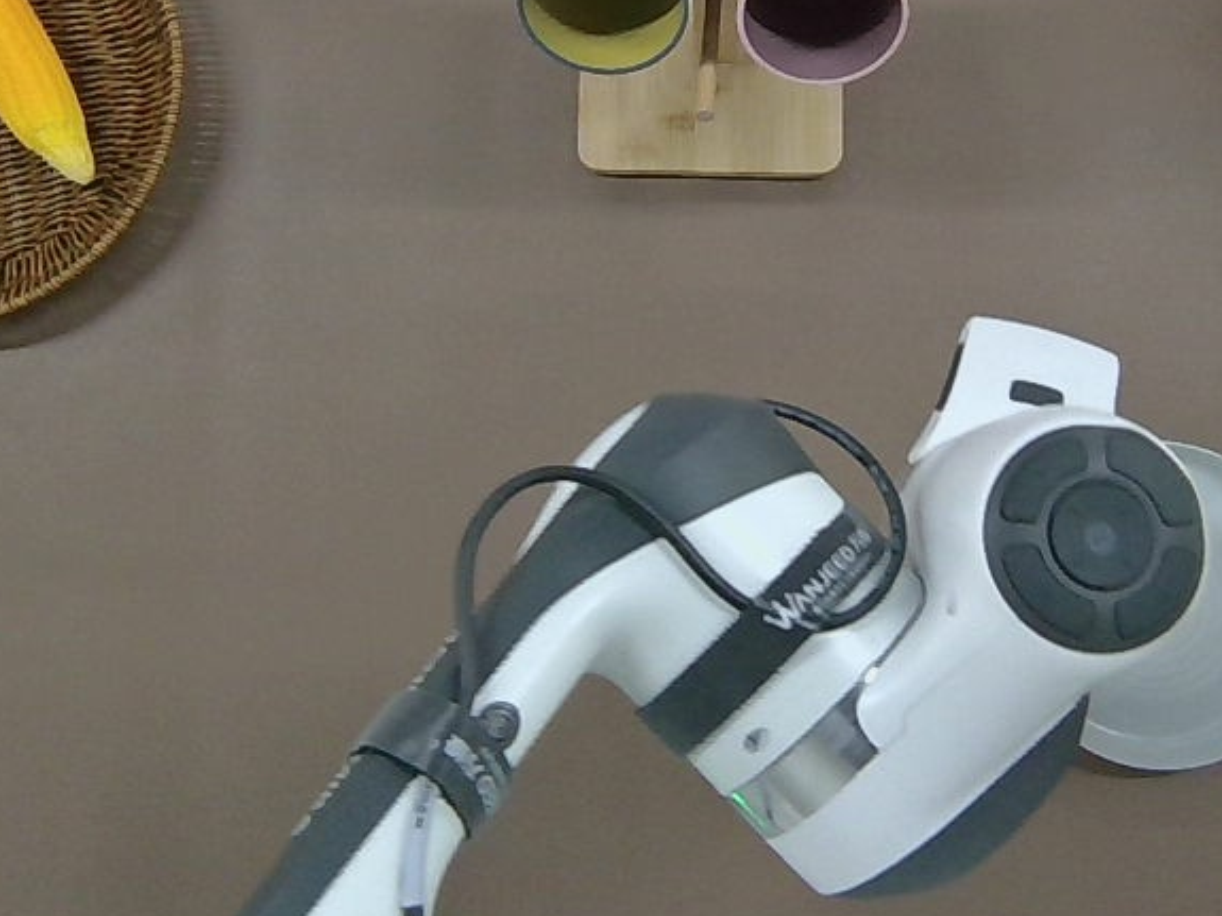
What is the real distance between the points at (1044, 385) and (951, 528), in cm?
15.3
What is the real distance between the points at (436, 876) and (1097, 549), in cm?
20.8
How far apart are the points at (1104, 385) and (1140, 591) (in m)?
0.174
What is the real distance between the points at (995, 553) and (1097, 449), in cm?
4.6
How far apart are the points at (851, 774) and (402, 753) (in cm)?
13.5
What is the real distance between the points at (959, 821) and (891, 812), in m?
0.022
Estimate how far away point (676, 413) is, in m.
0.482
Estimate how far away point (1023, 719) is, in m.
0.443
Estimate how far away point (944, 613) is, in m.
0.442
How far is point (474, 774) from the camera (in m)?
0.417
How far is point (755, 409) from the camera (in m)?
0.491
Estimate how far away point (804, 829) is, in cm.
46.1
